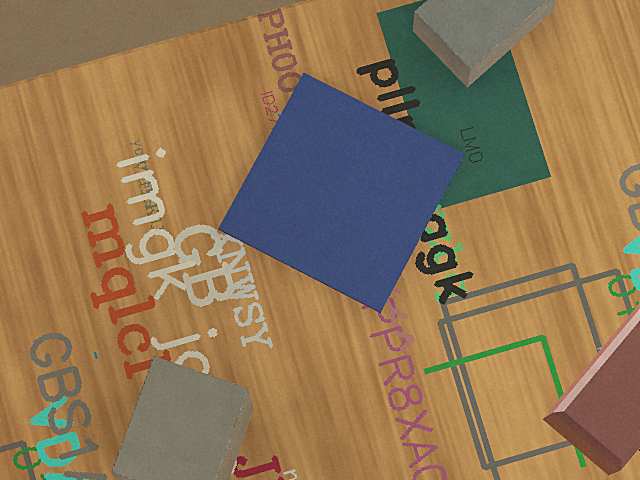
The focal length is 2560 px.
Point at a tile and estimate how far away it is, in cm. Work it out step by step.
Position in the image: (341, 192)
Endpoints: (261, 149), (421, 234)
Size in the image = sqrt((421 - 261)^2 + (234 - 149)^2) = 181 px
Real size ≈ 7.8 cm
Distance = focal length * real size / size in the image = 2560 * 7.8 / 181 = 110.3 cm
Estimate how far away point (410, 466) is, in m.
1.072
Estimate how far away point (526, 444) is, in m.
1.073
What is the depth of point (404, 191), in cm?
109.4
